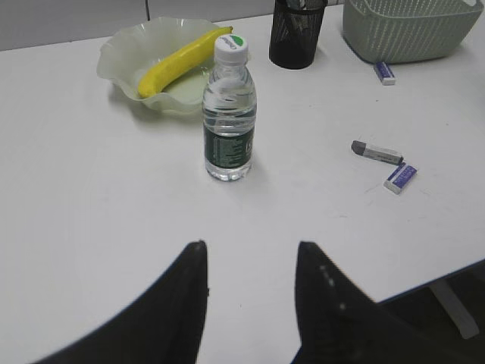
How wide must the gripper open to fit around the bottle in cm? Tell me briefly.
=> About 5.5 centimeters across.
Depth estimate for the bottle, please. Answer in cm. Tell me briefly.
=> The depth is 37.4 centimeters.
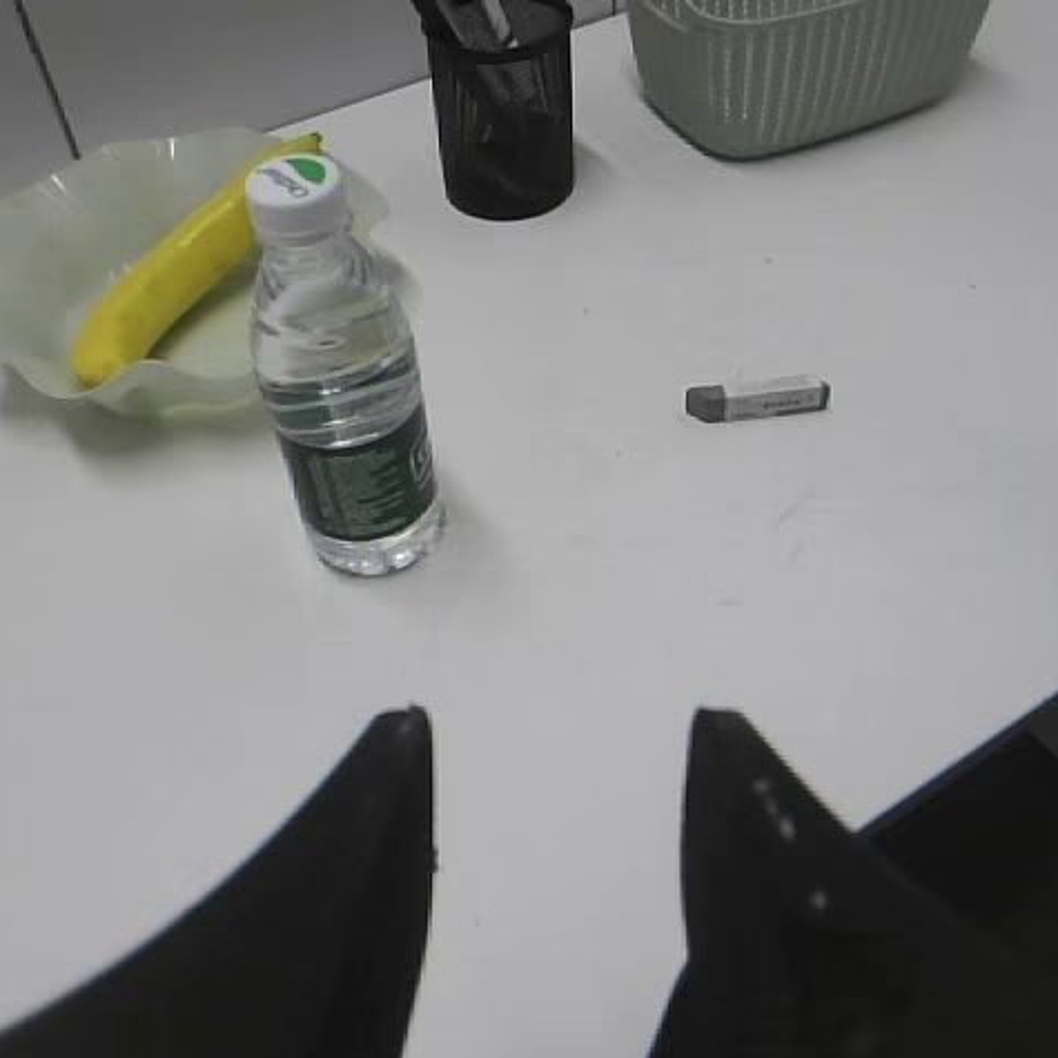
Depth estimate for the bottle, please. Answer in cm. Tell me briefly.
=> The depth is 38.0 centimeters.
